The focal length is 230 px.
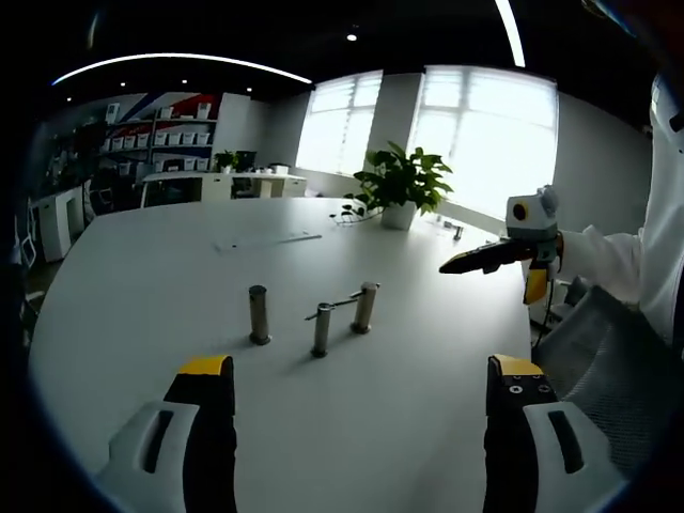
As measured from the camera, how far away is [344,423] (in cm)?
15.9

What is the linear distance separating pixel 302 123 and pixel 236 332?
4.689 meters

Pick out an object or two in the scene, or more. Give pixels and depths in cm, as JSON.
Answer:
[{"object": "potted plant", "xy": [401, 187], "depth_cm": 83.4}]

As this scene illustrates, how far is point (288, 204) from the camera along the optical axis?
1.005m

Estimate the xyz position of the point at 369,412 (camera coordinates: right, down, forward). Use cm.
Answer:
(1.2, 13.9, 17.4)

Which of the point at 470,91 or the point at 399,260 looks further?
the point at 470,91

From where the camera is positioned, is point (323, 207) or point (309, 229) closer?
point (309, 229)

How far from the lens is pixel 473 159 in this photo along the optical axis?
211.2 cm

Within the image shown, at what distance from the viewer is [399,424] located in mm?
163

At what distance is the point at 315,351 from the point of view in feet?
0.754

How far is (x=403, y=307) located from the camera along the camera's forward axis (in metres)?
0.363

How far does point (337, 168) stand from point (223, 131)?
3103 millimetres

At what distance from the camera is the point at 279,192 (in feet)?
10.437

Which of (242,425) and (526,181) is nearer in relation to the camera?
(242,425)

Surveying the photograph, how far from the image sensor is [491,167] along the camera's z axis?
6.574 feet

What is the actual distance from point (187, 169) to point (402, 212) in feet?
16.358

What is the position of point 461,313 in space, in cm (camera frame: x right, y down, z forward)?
(19.0, 9.5, 37.2)

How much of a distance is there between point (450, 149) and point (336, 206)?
194.1 cm
